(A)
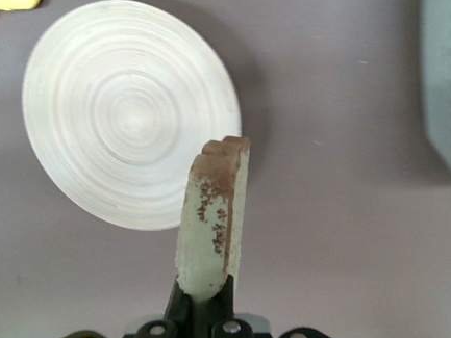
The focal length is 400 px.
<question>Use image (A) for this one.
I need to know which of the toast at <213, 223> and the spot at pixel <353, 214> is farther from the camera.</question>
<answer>The spot at pixel <353, 214></answer>
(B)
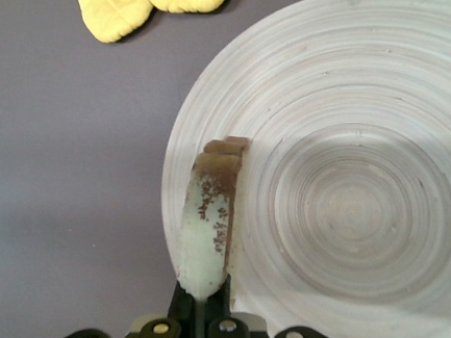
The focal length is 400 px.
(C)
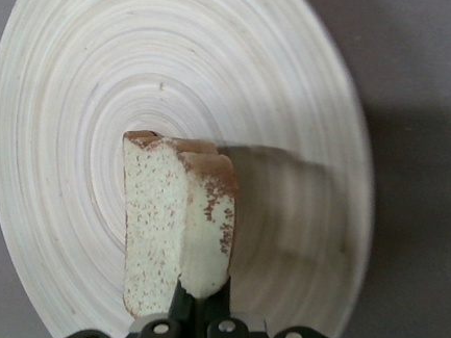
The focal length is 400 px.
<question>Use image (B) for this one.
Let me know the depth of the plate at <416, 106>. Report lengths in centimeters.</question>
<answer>Approximately 26 centimeters</answer>
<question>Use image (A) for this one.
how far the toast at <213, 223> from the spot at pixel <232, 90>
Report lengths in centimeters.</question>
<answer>Approximately 35 centimeters</answer>
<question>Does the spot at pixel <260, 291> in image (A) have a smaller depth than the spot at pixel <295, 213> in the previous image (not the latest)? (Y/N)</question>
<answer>N</answer>
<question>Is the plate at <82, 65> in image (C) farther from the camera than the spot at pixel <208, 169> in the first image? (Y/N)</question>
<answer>Y</answer>
